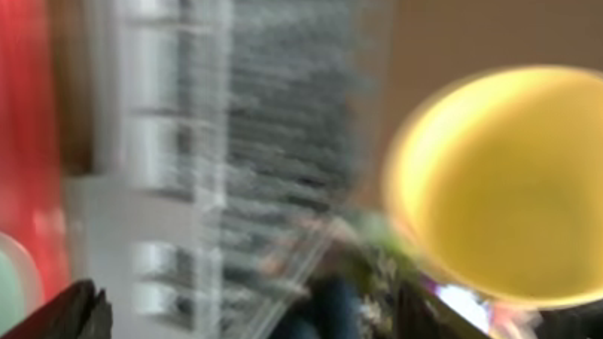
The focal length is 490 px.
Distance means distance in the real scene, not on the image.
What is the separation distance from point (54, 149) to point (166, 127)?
2.73 inches

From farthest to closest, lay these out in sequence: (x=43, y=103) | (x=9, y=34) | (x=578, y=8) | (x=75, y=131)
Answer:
(x=578, y=8) → (x=75, y=131) → (x=43, y=103) → (x=9, y=34)

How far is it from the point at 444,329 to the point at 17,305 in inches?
8.71

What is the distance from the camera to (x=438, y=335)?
3.00 inches

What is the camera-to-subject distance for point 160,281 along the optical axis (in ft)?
1.023

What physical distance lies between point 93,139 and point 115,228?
0.060 meters

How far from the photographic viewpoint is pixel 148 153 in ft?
0.941

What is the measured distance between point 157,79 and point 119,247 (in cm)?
11.6

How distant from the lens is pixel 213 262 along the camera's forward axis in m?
0.310

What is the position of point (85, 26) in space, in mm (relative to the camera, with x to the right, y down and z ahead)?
(-125, -83, 263)

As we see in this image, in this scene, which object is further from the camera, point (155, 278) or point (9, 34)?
point (155, 278)

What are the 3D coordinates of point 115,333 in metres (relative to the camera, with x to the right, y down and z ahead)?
(-0.132, 0.116, 0.338)

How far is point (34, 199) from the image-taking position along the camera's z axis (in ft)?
0.865

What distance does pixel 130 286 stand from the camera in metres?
0.319

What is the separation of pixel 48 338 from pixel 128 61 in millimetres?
220

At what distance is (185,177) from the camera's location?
286mm

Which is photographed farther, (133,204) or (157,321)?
(157,321)

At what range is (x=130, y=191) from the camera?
0.297 m

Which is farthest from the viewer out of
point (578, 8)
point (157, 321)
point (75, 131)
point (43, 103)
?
point (578, 8)

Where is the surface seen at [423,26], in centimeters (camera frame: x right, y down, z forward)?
(17.4, -20.7, 70.1)

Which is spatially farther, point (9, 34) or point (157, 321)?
point (157, 321)

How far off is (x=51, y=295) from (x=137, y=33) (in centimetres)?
17.3

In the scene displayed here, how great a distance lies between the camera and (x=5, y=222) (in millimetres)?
260
